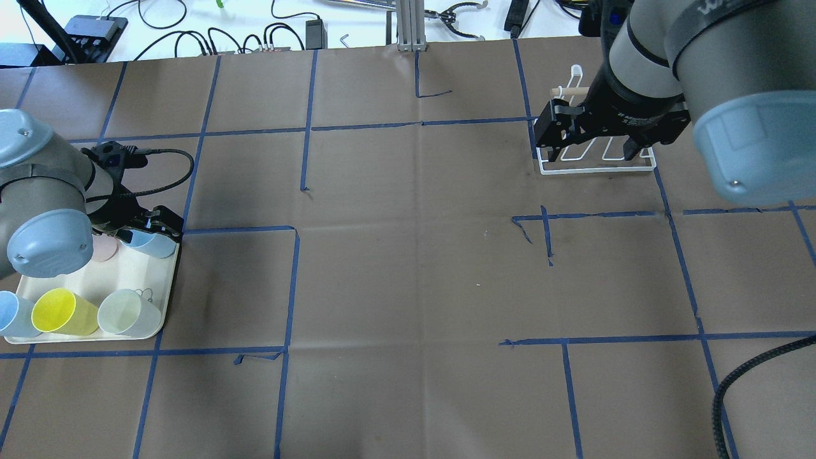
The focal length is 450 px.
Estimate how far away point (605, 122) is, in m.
0.428
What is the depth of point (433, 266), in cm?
84.5
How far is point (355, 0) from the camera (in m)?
1.218
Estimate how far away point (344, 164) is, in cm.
95.0
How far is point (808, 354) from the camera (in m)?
0.745
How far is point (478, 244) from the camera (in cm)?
86.0
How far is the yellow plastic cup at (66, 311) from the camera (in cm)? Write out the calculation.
True size ≈ 12.0 cm
Edge pixels: (33, 306), (99, 316)
Size in the image = sqrt((99 - 33)^2 + (316 - 306)^2) = 67 px
Depth = focal length * true size / size in the image = 450 * 12.0 / 67 = 80.6 cm
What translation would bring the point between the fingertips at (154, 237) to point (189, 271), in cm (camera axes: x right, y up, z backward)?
2.5, -6.8, -7.5
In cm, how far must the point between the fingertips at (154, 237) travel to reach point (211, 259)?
11.4
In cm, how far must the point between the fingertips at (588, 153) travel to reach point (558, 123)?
11.7
